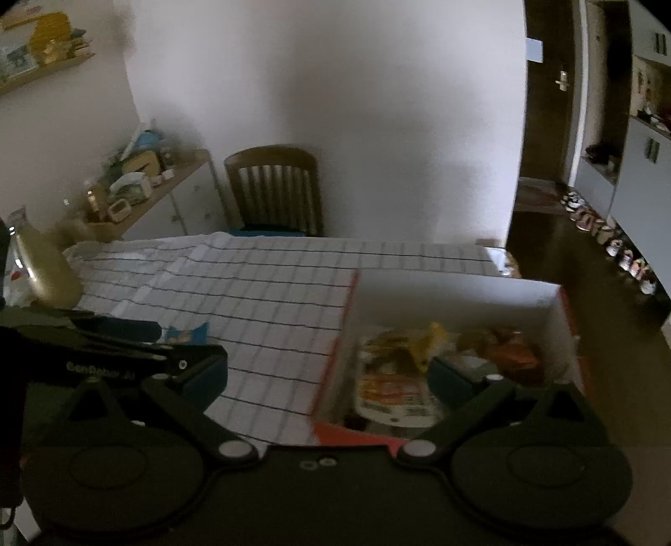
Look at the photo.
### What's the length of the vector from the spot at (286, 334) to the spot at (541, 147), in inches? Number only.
111.8

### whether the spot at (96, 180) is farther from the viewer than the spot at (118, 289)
yes

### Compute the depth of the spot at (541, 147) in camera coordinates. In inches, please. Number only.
81.9

